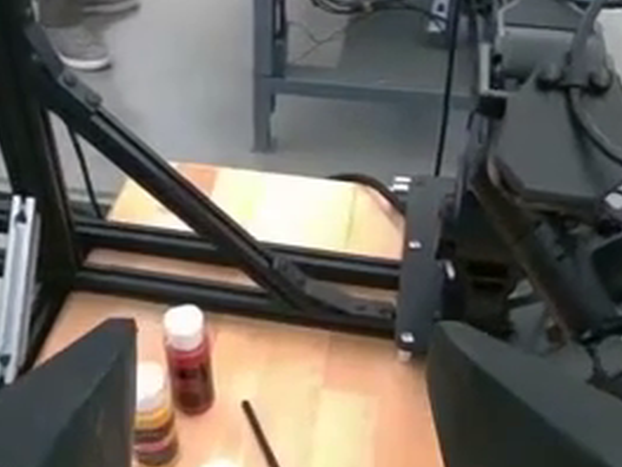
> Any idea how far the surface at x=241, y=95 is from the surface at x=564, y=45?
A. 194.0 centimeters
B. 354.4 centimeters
A
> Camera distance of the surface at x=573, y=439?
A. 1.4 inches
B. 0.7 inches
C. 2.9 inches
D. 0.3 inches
C
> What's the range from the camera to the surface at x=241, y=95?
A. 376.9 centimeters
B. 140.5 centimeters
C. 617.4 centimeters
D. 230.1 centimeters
D
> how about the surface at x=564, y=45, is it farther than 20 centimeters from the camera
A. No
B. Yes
B
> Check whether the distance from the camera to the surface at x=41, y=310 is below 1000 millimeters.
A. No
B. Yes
B
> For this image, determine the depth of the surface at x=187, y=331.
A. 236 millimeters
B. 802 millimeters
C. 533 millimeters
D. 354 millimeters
C
